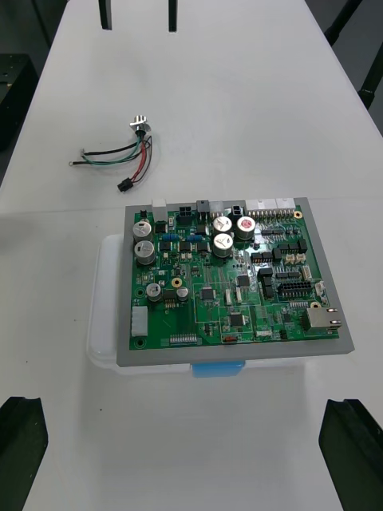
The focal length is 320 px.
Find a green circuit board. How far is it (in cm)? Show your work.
Location: (245, 293)
Edges: (131, 281), (319, 271)
Apparent span = √((319 − 131)² + (281 − 271)²) = 188 px
Physical span ≈ 16.8 cm
Distance from the camera = focal length × physical span / apparent span = 320 × 16.8 / 188 = 28.6 cm
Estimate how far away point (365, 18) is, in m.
2.460
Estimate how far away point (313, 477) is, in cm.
32.5
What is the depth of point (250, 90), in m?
0.689
